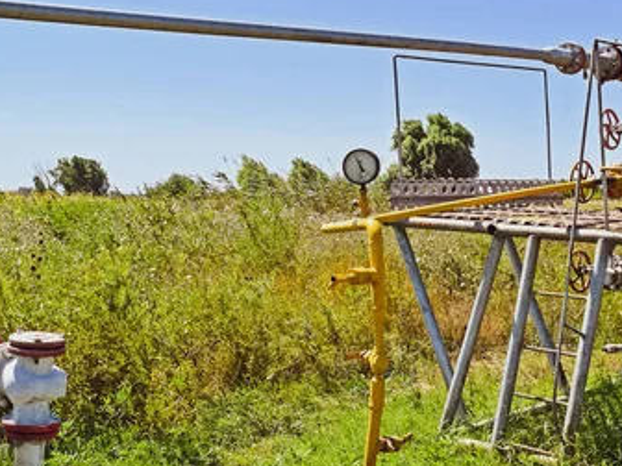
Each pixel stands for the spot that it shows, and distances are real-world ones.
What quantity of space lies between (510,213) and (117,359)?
2894 millimetres

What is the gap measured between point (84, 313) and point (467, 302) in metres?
5.12

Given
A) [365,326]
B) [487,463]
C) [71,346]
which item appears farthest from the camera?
[365,326]

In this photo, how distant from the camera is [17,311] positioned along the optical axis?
25.1 feet

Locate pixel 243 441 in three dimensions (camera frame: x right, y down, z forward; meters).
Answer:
(-0.44, 1.37, 7.10)

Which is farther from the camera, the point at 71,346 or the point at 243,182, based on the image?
the point at 243,182

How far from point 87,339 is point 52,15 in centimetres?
343

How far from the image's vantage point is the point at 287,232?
12429mm

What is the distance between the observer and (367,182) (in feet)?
17.3

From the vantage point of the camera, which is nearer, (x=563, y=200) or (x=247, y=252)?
(x=563, y=200)

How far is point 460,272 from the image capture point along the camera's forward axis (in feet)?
40.7

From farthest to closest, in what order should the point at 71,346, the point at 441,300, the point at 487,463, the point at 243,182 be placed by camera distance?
the point at 243,182
the point at 441,300
the point at 71,346
the point at 487,463

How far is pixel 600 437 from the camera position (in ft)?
21.0

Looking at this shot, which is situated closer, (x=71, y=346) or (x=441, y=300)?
(x=71, y=346)

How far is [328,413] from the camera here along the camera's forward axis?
783cm

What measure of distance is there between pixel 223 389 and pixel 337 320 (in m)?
1.57

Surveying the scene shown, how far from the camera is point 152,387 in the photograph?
7.52 meters

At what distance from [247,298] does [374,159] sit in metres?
4.07

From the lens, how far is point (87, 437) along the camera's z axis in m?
7.00

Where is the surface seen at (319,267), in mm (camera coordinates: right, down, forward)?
(93, 373, 11613)

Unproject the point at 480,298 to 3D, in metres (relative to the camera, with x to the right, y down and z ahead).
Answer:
(1.06, 0.41, 6.62)

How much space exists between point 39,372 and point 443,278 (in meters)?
7.88

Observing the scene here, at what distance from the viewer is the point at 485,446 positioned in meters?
6.27
